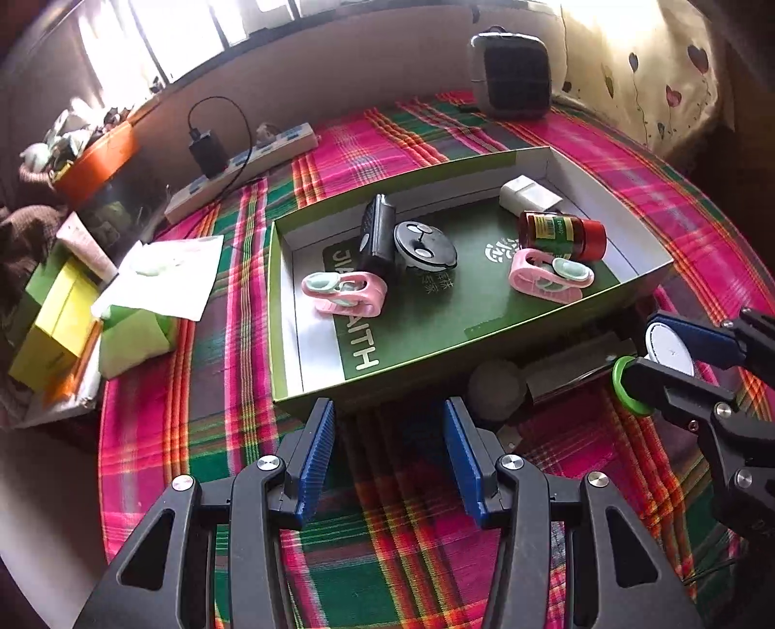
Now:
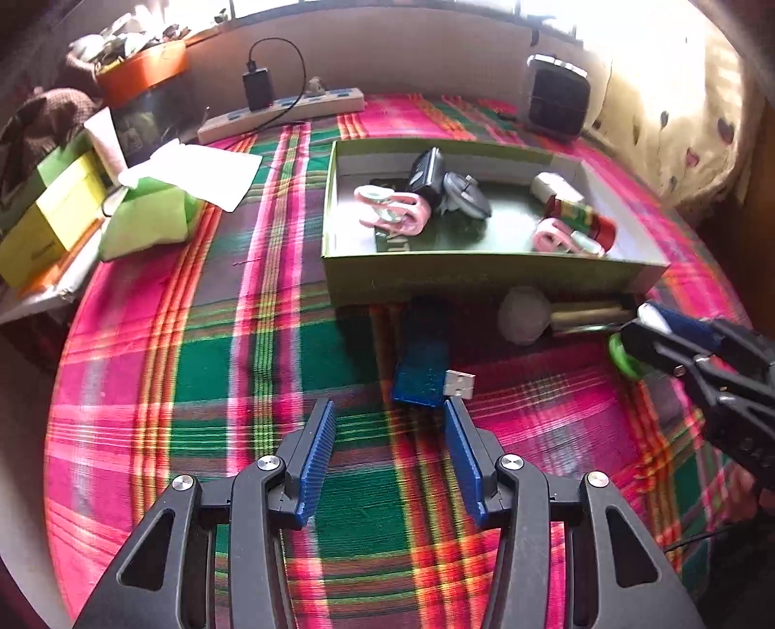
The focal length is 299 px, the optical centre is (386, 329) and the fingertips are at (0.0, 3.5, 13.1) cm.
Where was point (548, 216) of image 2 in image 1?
[522, 242]
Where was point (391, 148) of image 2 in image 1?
[334, 208]
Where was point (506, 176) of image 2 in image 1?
[471, 195]
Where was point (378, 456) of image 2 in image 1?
[362, 551]
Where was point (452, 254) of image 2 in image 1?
[405, 364]
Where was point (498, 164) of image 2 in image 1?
[459, 184]
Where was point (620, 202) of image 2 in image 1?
[605, 189]
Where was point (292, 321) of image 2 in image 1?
[271, 432]
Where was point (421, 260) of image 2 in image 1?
[373, 378]
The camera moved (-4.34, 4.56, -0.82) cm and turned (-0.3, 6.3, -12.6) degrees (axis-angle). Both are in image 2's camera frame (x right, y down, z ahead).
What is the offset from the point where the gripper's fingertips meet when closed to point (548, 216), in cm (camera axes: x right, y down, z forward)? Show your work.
In image 1: (522, 242)
Lens distortion: too large to triangulate
Estimated depth ≈ 19.0 cm
Right of the camera ≈ 12.1 cm
Down from the camera ≈ -8.5 cm
From the fingertips = (right, down, depth) - fingertips = (12.1, -8.5, 19.0) - (0.0, 3.5, 13.1) = (12.1, -12.0, 5.9) cm
Would closing now pinch that exact spot? no
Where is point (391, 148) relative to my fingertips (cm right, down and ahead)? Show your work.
In image 1: (334, 208)
Lens distortion: large, but it mostly cancels out here
With the camera's turn undone = (334, 208) rotated by (0.3, -6.3, 12.6) degrees = (328, 191)
Disparity in x = 328 - 391 = -63 px
Pixels from centre = 328 - 386 = -58 px
Depth = (focal length × move right - pixels from centre × move ahead) / disparity = (299 × (-4.34) - (-58) × (-0.82)) / (-63) = (-1297.66 - 47.56) / (-63) = -1345.22 / (-63) = 21.4 cm
Right of the camera ≈ 0.3 cm
Down from the camera ≈ -14.9 cm
From the fingertips = (right, down, depth) - fingertips = (0.3, -14.9, 21.4) - (0.0, 3.5, 13.1) = (0.3, -18.4, 8.3) cm
Would closing now pinch that exact spot? no
